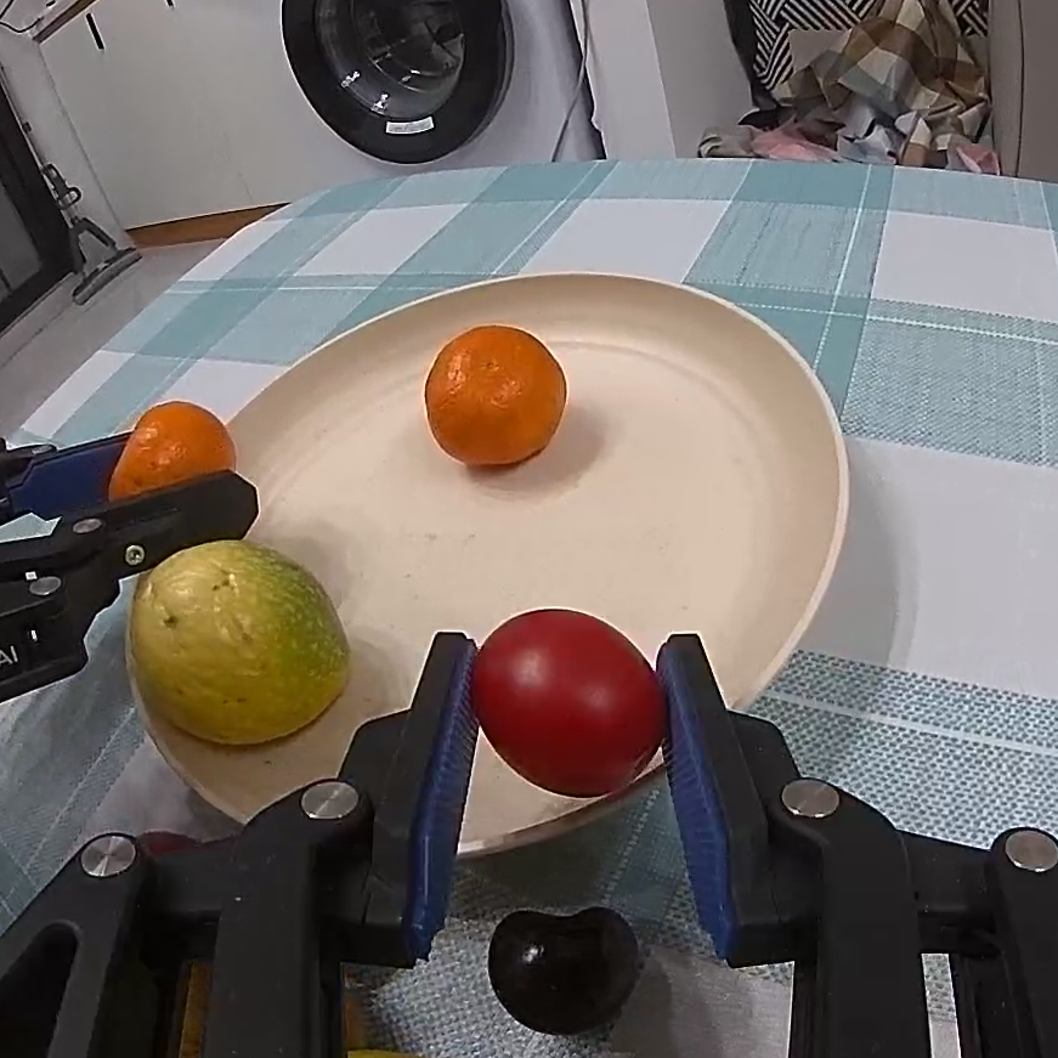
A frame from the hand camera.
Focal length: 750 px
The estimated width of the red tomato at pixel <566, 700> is 3.2 cm.
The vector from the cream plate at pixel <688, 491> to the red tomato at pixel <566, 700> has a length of 10.5 cm.
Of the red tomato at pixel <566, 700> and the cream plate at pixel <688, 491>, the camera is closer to the red tomato.
